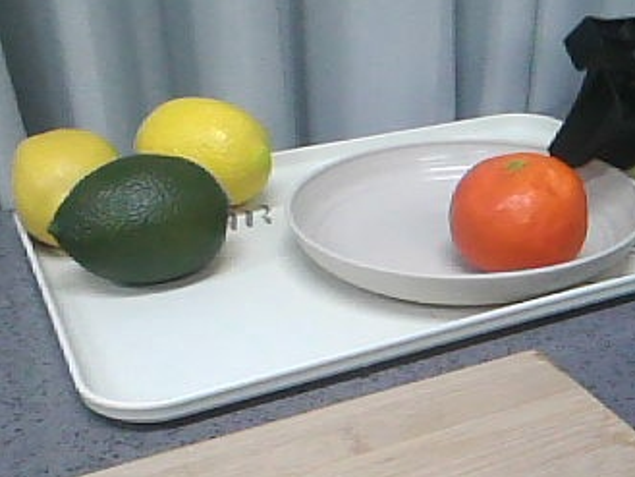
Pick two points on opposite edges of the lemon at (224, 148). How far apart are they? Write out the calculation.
Actual size ≈ 7.5 cm
Endpoints: (155, 110), (270, 174)
Apparent size = √((270 − 155)² + (174 − 110)²) = 132 px
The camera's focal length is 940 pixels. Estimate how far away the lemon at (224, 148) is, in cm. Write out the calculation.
Distance from the camera = focal length × actual size ÷ apparent size = 940 × 7.5 ÷ 132 = 53.4 cm
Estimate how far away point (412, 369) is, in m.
0.427
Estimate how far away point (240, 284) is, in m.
0.498
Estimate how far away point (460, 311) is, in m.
0.466
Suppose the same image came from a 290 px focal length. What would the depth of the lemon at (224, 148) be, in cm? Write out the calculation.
Distance from the camera = focal length × actual size ÷ apparent size = 290 × 7.5 ÷ 132 = 16.5 cm
